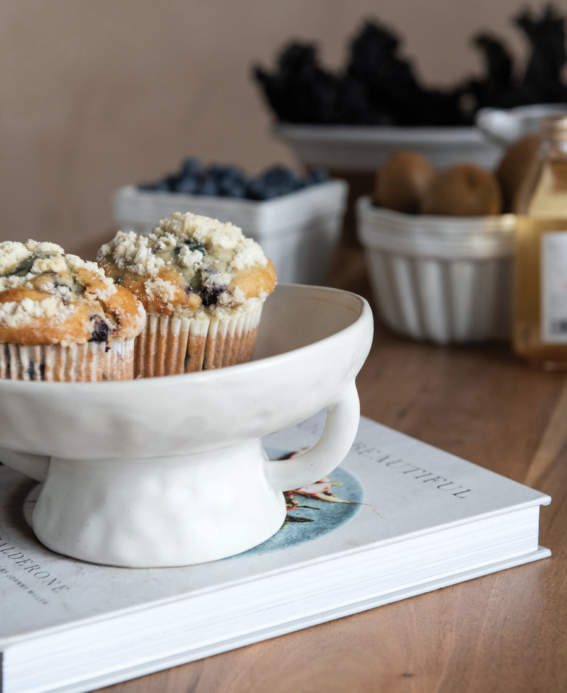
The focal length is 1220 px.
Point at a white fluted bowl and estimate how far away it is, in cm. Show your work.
Pixel: (440, 273)
Edge pixels: (358, 230), (509, 309)
Span in the image = sqrt((509 - 358)^2 + (309 - 230)^2) = 170 px
Actual span: about 10.5 cm
Distance from the camera = focal length * actual span / span in the image = 1220 * 10.5 / 170 = 75.4 cm
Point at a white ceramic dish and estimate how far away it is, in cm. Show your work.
Pixel: (261, 222)
Edge pixels: (113, 203), (338, 234)
Span in the image = sqrt((338 - 113)^2 + (234 - 203)^2) = 227 px
Actual span: about 15.3 cm
Distance from the camera = focal length * actual span / span in the image = 1220 * 15.3 / 227 = 82.2 cm
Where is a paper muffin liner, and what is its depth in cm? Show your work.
Pixel: (194, 344)
Edge pixels: (135, 355), (257, 331)
Span in the image = sqrt((257 - 135)^2 + (355 - 331)^2) = 124 px
Actual span: about 5.3 cm
Distance from the camera = focal length * actual span / span in the image = 1220 * 5.3 / 124 = 52.1 cm
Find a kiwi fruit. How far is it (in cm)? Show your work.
Pixel: (463, 193)
Edge pixels: (424, 196), (500, 191)
Span in the image = sqrt((500 - 424)^2 + (196 - 191)^2) = 76 px
Actual span: about 4.7 cm
Distance from the camera = focal length * actual span / span in the image = 1220 * 4.7 / 76 = 75.4 cm
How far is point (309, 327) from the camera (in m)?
0.525
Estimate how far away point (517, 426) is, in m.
0.652
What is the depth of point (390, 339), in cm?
79.6
